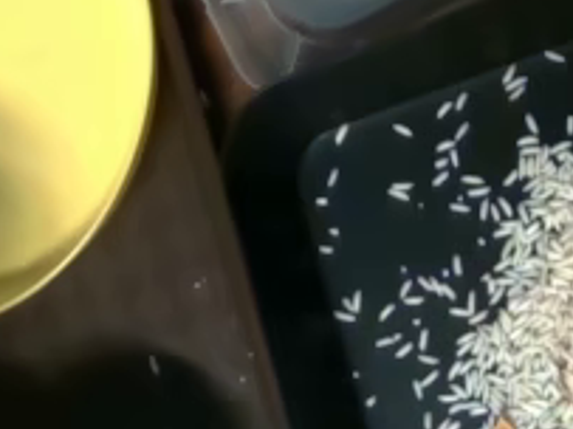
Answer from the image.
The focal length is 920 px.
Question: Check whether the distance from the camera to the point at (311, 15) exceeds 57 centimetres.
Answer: nope

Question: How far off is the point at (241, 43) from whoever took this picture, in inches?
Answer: around 12.1 inches

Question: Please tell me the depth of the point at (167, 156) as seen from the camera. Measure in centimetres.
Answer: around 31.8 centimetres

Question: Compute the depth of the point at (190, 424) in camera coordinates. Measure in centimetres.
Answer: around 30.9 centimetres

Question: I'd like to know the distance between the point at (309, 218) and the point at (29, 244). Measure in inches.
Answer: around 4.2 inches

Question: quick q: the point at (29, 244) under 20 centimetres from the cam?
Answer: nope

